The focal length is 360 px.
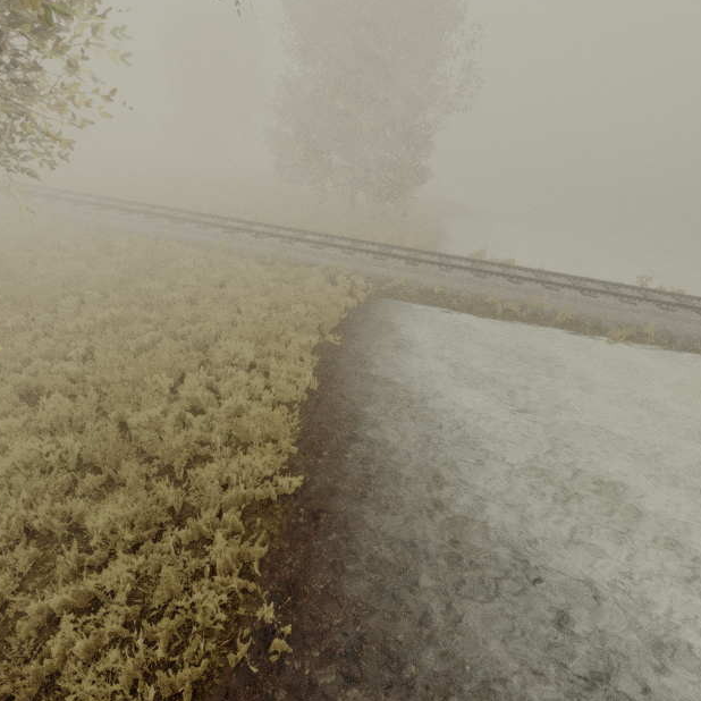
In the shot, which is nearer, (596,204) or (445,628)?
(445,628)

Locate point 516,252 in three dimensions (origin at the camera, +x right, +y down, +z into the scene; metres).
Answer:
(10.83, -6.41, 23.81)

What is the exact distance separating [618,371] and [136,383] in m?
13.5

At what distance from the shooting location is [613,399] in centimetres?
996

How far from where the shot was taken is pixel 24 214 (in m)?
15.5

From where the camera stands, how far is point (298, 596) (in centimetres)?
458

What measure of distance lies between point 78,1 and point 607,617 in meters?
10.9

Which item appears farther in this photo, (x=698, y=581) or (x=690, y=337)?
(x=690, y=337)

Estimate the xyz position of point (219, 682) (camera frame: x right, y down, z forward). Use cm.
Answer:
(-137, 346, 378)

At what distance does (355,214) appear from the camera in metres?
24.4

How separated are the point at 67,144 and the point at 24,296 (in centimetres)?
556

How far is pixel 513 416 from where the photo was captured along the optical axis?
8.56 meters

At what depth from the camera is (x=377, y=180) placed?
2383cm

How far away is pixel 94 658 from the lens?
12.5ft

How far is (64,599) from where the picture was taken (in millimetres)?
4041

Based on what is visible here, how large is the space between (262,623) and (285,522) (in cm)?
131

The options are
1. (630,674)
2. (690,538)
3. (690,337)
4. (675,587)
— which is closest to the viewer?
(630,674)

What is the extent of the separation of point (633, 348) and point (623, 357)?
0.70 metres

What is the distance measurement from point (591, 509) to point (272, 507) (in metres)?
5.58

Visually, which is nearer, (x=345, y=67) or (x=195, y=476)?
(x=195, y=476)

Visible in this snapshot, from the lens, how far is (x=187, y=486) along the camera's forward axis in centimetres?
572

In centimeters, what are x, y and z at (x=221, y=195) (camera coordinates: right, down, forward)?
(-934, -1121, 2612)

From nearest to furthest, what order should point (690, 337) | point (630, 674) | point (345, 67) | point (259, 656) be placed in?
point (259, 656) < point (630, 674) < point (690, 337) < point (345, 67)
